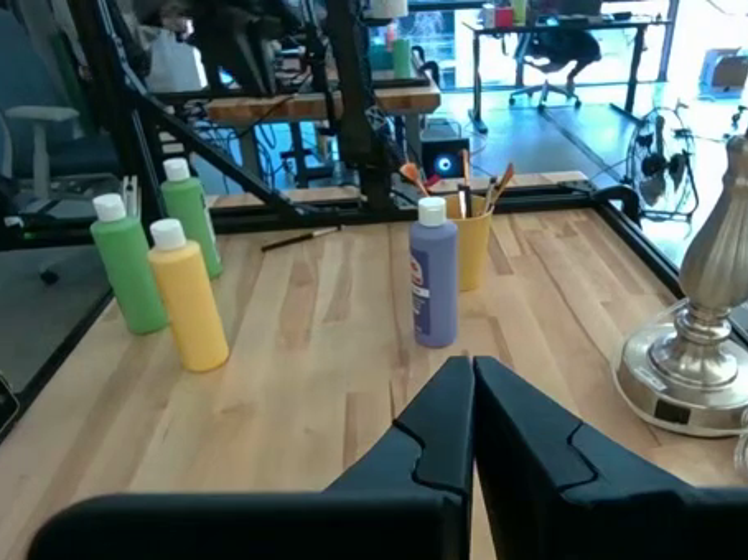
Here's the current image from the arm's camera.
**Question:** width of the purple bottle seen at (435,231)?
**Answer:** 4.6 cm

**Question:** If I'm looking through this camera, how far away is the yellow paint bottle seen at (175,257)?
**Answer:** That's 50.1 cm.

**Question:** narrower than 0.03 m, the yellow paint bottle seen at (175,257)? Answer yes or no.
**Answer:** no

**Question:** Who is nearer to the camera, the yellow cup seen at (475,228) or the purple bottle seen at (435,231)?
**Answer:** The purple bottle is closer.

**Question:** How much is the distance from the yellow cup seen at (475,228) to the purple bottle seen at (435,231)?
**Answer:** That's roughly 12.4 cm.

